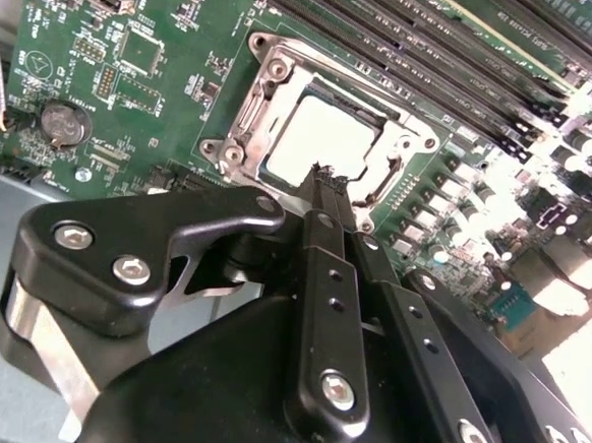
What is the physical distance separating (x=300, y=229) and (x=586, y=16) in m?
0.159

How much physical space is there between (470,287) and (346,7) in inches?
6.86

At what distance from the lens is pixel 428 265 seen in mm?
237

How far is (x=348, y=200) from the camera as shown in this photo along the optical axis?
0.151m

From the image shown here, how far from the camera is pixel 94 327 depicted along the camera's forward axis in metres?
0.069

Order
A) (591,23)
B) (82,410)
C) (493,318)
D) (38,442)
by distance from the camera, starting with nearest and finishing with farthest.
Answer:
1. (82,410)
2. (38,442)
3. (591,23)
4. (493,318)

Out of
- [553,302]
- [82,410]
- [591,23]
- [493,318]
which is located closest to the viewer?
[82,410]

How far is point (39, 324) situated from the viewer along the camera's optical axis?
7.1cm

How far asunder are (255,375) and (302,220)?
6.2cm

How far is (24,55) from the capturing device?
180mm

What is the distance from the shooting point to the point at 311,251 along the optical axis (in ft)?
0.325

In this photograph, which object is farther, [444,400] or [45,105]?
[45,105]

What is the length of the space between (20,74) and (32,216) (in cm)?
15.6

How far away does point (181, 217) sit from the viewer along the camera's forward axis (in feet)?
0.297

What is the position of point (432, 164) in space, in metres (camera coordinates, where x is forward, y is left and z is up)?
(0.204, -0.069, 0.029)

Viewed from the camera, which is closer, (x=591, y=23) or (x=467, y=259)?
(x=591, y=23)

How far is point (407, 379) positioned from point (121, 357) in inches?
2.06

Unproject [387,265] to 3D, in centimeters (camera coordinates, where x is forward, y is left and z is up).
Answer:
(11.7, -2.6, -1.3)

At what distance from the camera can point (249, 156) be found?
19.6 centimetres

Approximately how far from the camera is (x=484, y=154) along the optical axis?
0.202 metres

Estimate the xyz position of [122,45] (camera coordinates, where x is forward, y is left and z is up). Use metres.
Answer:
(0.177, 0.078, 0.079)

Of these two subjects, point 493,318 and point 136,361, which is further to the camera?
point 493,318

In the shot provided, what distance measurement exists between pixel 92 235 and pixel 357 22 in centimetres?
14.3
